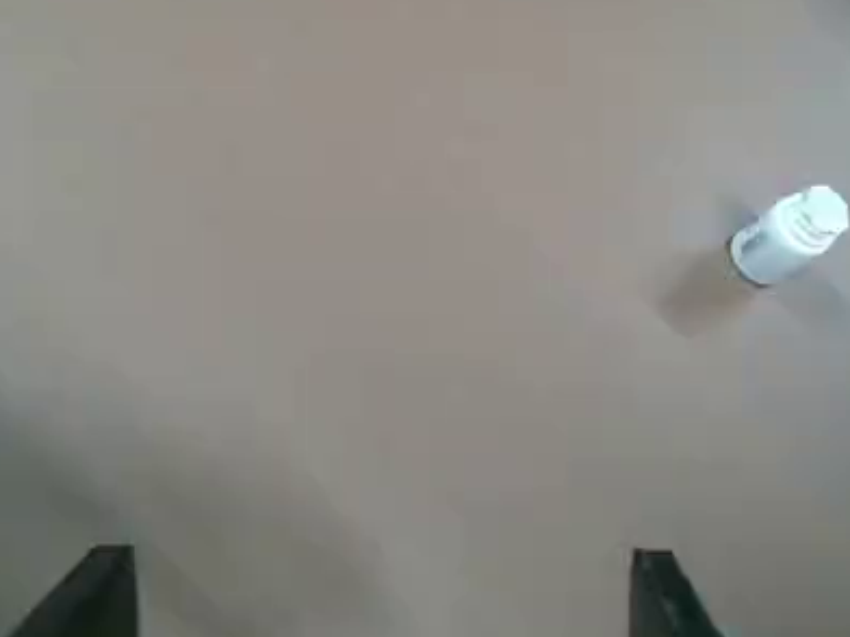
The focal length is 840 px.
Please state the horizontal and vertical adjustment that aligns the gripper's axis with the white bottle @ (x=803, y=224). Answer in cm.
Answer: The gripper should go 18.5 centimetres right and 5.1 centimetres up.
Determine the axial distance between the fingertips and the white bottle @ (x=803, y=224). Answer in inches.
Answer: Around 10.5 inches forward.
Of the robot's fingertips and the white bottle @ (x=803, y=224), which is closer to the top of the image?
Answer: The white bottle @ (x=803, y=224) is nearer the top of the image than the robot's fingertips.
